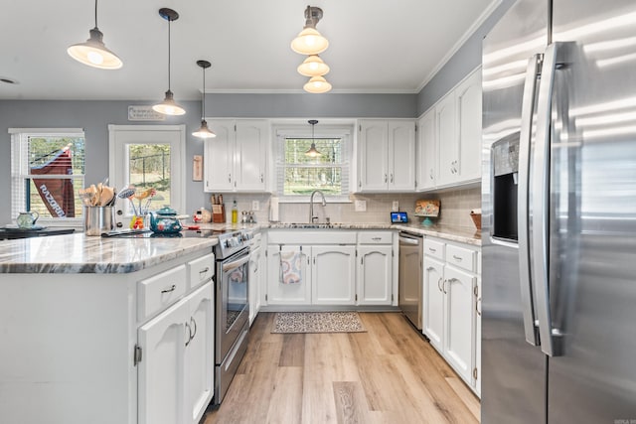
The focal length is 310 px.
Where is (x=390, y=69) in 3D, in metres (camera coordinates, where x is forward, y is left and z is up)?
(3.13, -0.73, 1.45)

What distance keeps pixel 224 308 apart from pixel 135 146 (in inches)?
130

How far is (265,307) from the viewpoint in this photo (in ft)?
10.8

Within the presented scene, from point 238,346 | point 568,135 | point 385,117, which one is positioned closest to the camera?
point 568,135

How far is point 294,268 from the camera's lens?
3211 millimetres

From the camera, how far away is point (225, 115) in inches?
142

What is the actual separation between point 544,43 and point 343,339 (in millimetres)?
2370

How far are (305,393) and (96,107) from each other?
14.2 feet

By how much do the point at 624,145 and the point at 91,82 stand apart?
4.51m

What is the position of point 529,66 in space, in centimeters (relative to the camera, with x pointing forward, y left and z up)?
(86, -59, 41)

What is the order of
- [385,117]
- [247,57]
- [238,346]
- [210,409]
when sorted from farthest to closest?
1. [385,117]
2. [247,57]
3. [238,346]
4. [210,409]

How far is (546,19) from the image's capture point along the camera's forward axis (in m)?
0.85

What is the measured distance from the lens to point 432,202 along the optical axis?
353 cm

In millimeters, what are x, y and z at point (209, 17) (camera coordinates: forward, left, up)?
(2305, 813, 1454)

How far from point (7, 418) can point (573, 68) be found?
1.79m

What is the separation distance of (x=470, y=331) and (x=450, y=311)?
280 mm

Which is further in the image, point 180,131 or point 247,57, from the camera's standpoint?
point 180,131

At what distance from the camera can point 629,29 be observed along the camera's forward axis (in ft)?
2.02

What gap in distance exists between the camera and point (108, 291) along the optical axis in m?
0.91

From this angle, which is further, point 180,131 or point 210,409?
point 180,131

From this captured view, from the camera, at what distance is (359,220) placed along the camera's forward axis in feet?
12.7

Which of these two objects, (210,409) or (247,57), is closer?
(210,409)

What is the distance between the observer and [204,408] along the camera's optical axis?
1.50m
